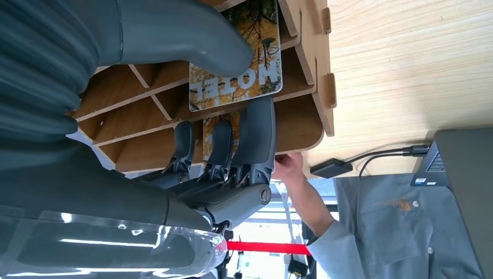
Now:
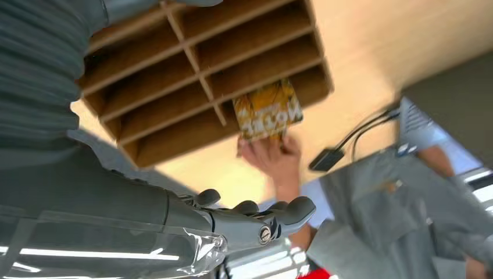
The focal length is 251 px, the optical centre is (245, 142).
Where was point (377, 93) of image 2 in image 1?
[405, 127]
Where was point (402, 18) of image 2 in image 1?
[465, 60]
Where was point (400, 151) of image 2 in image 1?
[416, 181]
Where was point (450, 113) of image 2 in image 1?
[476, 186]
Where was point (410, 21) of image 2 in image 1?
[475, 65]
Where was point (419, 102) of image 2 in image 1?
[447, 157]
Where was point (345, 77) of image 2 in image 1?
[371, 103]
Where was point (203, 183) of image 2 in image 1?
hidden
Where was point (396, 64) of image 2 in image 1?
[439, 106]
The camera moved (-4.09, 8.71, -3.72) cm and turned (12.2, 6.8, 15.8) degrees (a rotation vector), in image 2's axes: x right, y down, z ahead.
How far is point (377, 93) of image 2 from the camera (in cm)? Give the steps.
Match in image 1: (405, 127)
Lens distortion: small
With the camera's turn undone = (405, 127) rotated by (-12.2, -6.8, -15.8) degrees = (363, 143)
Parallax in y = 143 - 93 = 50 px
Pixels from centre = 143 - 142 = 1 px
Depth = (focal length * move down - pixels from centre * move ahead) / parallax = (251 * 8.71 - 1 * (-3.72)) / 50 = (2186.21 - (-3.72)) / 50 = 2189.93 / 50 = 43.8 cm
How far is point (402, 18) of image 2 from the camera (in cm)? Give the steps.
Match in image 1: (465, 60)
Lens distortion: small
With the camera's turn undone = (465, 60) rotated by (-12.2, -6.8, -15.8) degrees = (387, 75)
Parallax in y = 75 - 18 = 57 px
Pixels from centre = 75 - 142 = -67 px
Depth = (focal length * move down - pixels from centre * move ahead) / parallax = (251 * 8.71 - (-67) * (-3.72)) / 57 = (2186.21 - 249.24) / 57 = 1936.97 / 57 = 34.0 cm
